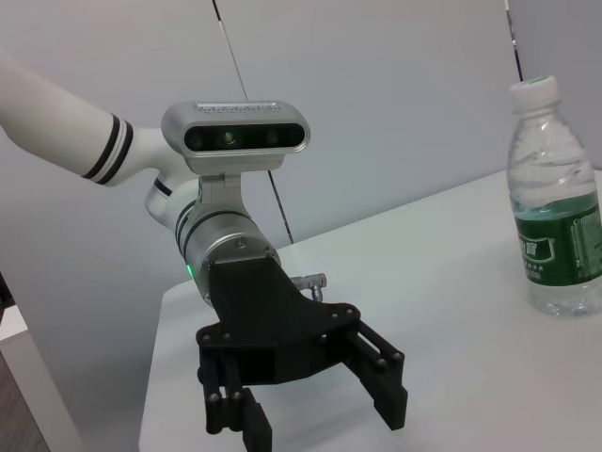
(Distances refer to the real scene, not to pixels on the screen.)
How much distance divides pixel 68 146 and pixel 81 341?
0.449m

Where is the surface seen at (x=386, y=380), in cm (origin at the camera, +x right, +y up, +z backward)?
(4.1, -8.0, -29.8)

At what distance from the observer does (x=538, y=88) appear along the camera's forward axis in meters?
0.393

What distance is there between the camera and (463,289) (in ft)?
1.773

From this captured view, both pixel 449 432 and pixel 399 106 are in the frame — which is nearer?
pixel 449 432

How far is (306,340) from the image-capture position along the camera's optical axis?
1.015 ft

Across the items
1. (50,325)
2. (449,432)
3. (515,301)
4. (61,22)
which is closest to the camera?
(449,432)

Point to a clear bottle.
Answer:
[555,226]

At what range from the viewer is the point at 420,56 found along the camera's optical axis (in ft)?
2.697

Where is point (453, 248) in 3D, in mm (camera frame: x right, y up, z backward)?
(166, -23, -646)

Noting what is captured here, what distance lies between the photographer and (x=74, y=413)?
85.9 cm

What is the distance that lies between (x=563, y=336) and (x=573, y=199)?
0.333ft

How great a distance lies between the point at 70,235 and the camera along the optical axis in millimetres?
791

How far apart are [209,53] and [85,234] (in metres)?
0.301

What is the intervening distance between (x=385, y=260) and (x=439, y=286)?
4.68 inches

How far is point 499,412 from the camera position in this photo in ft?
1.187

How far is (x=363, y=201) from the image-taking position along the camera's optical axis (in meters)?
0.865

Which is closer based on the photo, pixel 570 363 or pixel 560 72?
pixel 570 363
